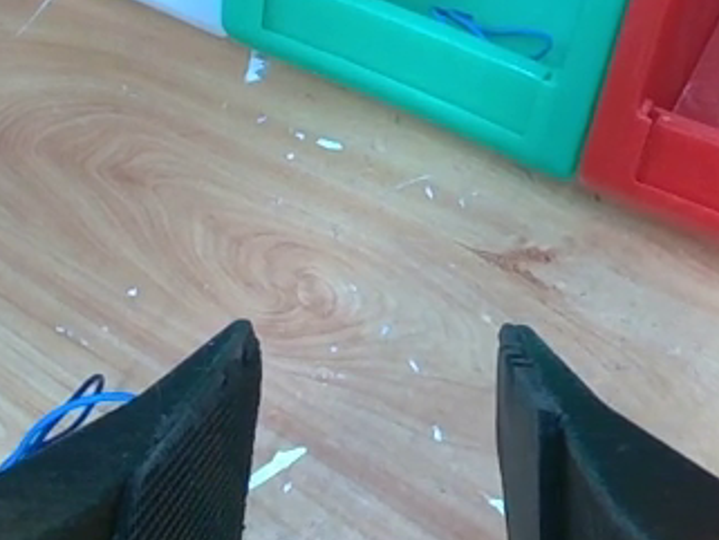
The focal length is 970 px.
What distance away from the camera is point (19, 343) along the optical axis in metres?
0.319

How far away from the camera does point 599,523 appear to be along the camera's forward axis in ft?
0.253

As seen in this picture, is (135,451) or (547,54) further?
(547,54)

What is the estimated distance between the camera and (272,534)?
0.913 feet

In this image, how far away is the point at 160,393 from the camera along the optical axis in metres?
0.115

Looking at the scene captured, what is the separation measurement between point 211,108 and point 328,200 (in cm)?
5.6

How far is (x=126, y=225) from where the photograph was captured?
32.3 centimetres

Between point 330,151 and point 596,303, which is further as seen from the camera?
point 330,151

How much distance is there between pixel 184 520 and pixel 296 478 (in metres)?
0.178

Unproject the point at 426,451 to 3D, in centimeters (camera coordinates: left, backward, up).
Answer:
(-1.9, -27.5, -5.1)

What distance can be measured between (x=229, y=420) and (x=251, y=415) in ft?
0.061

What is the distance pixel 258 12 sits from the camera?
0.290 m

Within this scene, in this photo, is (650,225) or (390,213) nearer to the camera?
(650,225)

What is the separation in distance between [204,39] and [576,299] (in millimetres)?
161

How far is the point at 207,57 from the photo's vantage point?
33.8 centimetres

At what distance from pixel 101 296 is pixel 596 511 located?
10.22 inches

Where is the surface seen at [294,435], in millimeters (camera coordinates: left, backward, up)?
(18, -286, -48)

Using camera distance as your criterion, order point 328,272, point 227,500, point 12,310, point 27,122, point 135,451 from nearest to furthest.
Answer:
point 135,451
point 227,500
point 328,272
point 12,310
point 27,122

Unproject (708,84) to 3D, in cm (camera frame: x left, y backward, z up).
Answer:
(-10.6, -28.4, 5.7)

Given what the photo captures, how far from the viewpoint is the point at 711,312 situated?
0.877ft

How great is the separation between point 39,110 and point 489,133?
0.172m

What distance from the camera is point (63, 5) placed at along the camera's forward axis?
0.361 metres

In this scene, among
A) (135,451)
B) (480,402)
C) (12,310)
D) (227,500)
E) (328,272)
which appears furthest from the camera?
(12,310)
